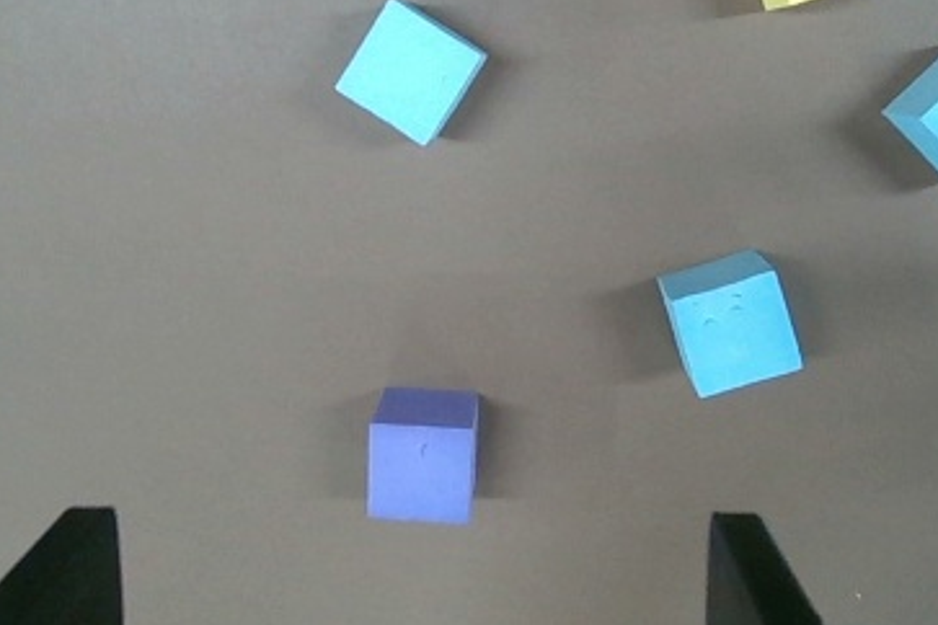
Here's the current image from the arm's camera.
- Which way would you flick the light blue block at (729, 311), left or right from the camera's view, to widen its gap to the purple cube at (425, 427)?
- Right
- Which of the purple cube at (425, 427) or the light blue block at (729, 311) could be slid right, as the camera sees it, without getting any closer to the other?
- The light blue block
